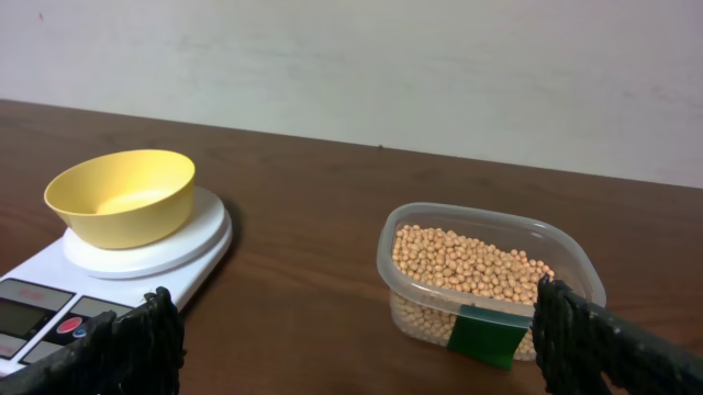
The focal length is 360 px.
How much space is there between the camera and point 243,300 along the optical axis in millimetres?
315

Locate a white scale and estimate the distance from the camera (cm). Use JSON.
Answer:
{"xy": [44, 296], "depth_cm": 27.9}

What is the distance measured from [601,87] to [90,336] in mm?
639

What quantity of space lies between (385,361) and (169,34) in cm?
61.0

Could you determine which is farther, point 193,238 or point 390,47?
point 390,47

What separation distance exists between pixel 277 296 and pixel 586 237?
369mm

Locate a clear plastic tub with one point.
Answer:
(495, 318)

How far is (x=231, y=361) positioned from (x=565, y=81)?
56.1 centimetres

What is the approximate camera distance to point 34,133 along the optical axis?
0.598 metres

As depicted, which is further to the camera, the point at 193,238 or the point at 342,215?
the point at 342,215

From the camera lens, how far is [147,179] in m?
0.365

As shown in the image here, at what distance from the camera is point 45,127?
62.3cm

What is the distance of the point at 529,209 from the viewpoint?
47.5 cm

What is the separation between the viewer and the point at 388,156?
1.960 feet

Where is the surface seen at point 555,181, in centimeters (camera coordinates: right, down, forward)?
(32.2, -2.2, 55.1)

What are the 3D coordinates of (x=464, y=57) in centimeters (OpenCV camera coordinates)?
(17.3, -20.7, 52.9)

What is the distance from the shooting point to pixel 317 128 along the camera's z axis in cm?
62.9

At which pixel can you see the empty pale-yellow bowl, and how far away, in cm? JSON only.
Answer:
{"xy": [121, 196], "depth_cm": 35.8}

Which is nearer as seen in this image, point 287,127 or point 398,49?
point 398,49

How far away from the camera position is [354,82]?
0.579 m
